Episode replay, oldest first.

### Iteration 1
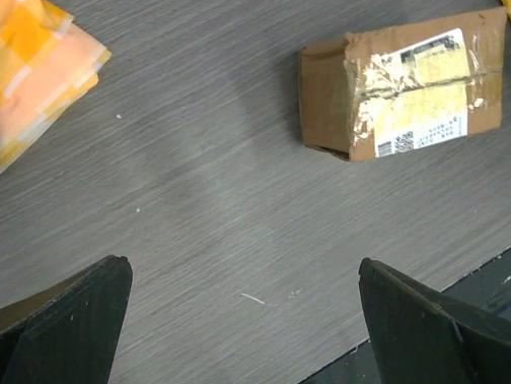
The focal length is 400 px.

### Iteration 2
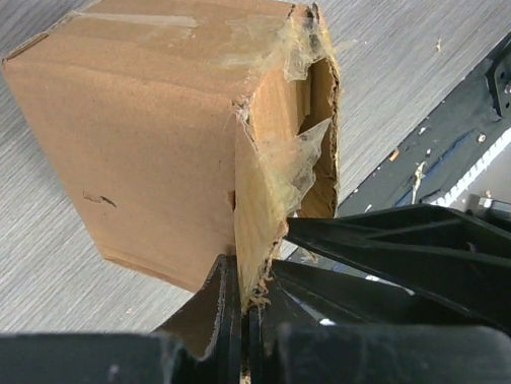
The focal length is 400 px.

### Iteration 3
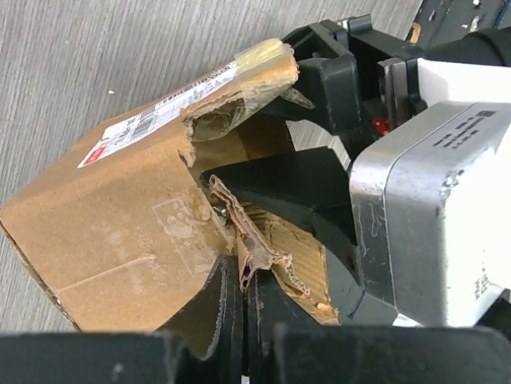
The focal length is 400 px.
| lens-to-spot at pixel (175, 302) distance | 0.156 m |
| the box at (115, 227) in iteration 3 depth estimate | 0.147 m |
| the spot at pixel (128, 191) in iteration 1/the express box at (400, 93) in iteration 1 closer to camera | The express box at (400, 93) in iteration 1 |
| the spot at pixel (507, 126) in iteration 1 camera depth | 0.396 m |
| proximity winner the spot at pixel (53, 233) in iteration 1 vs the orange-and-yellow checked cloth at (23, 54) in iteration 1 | The orange-and-yellow checked cloth at (23, 54) in iteration 1 |
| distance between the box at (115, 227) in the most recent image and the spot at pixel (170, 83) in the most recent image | 0.137 m |
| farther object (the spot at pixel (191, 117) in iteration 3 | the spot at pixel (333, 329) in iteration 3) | The spot at pixel (191, 117) in iteration 3 |
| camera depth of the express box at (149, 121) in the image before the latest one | 0.121 m |
